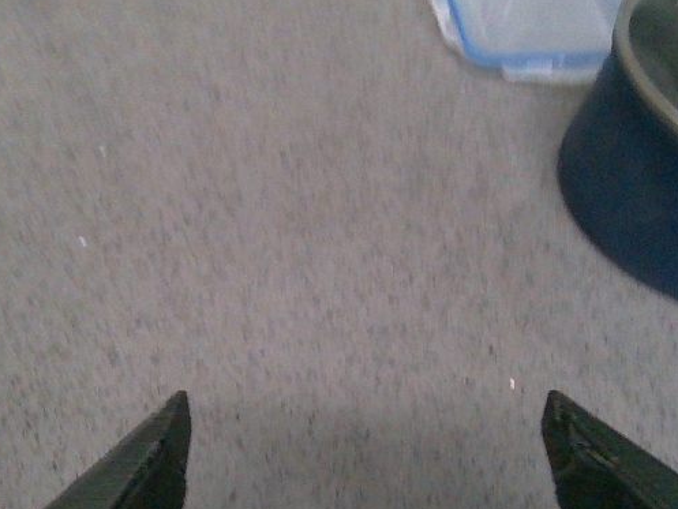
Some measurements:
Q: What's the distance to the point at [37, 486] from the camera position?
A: Roughly 21.4 centimeters.
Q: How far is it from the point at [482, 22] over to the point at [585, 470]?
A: Roughly 31.3 centimeters.
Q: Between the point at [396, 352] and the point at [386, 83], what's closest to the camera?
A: The point at [396, 352].
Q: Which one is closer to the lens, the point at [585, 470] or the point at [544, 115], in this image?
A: The point at [585, 470].
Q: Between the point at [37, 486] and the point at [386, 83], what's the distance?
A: Roughly 30.1 centimeters.
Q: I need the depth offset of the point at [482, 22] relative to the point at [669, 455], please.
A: Roughly 10.8 centimeters.
